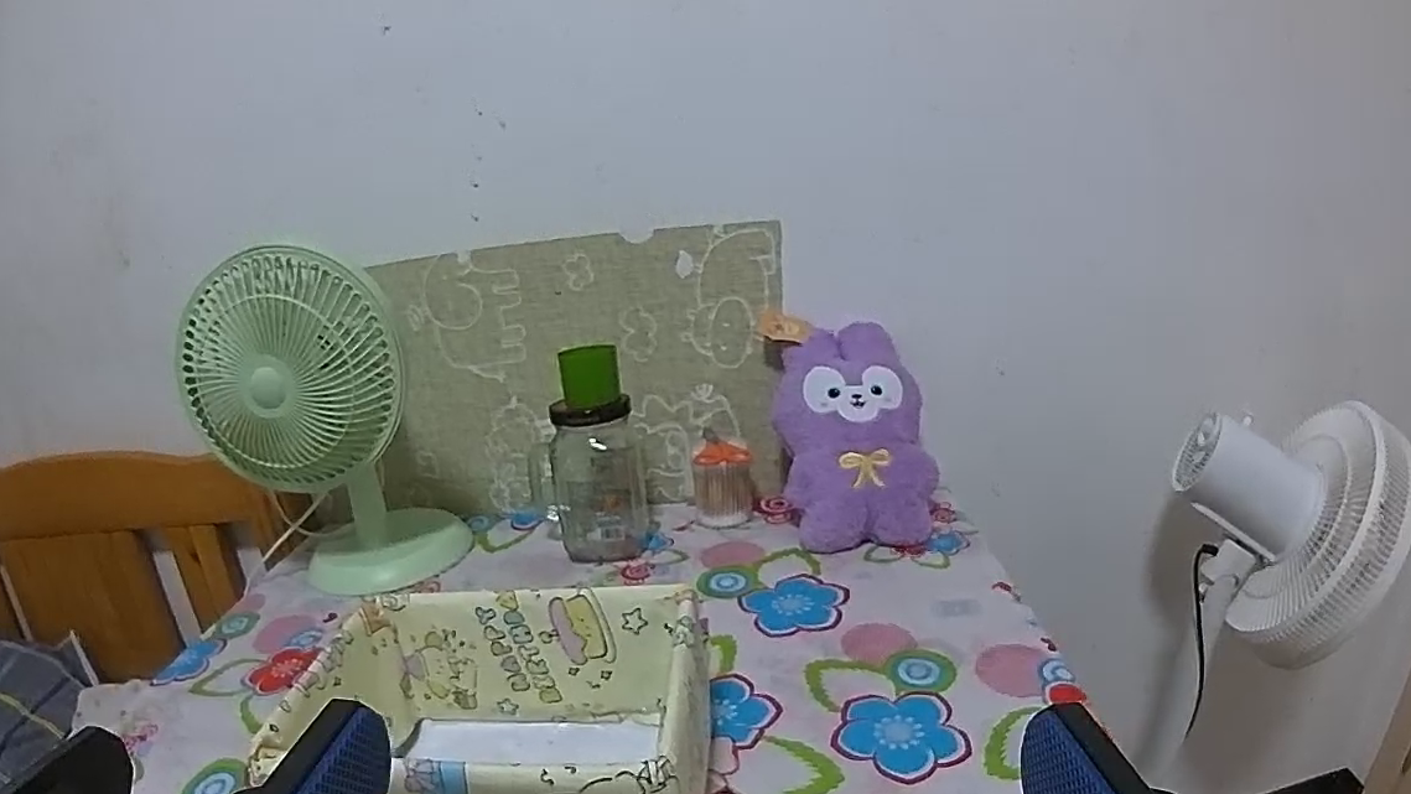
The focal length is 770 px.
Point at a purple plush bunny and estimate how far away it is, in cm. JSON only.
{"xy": [850, 405], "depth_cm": 67.5}
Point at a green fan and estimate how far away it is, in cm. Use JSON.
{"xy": [292, 377], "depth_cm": 54.5}
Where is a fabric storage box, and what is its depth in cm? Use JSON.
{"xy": [548, 724], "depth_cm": 44.1}
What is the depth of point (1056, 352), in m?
0.754
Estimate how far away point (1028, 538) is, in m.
0.826
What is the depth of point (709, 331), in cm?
76.2
